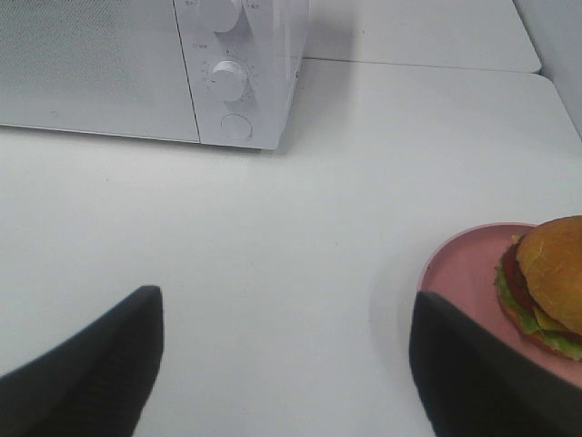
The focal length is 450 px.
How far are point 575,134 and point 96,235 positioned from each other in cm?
52.6

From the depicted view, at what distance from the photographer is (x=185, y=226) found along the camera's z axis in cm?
44.4

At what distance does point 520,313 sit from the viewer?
351 mm

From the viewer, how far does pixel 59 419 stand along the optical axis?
0.074m

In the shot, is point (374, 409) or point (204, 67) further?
point (204, 67)

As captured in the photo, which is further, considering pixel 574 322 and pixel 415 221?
pixel 415 221

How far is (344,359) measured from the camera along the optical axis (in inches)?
13.88

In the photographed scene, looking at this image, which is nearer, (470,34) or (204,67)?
(204,67)

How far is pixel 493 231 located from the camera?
41.2cm

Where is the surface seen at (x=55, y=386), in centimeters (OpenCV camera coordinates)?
(-3.9, 3.1, 7.6)

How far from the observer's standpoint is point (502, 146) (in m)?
0.512

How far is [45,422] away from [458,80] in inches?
24.42

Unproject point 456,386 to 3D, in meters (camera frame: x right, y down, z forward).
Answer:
(0.039, 0.044, 0.109)

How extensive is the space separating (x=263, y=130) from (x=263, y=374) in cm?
24.7

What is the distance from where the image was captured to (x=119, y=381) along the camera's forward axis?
98 millimetres

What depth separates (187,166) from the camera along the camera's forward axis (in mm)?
503

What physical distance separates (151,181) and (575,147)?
46.4cm

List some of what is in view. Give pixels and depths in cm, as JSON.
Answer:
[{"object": "pink dish", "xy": [459, 264], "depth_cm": 40.0}, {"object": "burger", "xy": [552, 274], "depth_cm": 30.6}]
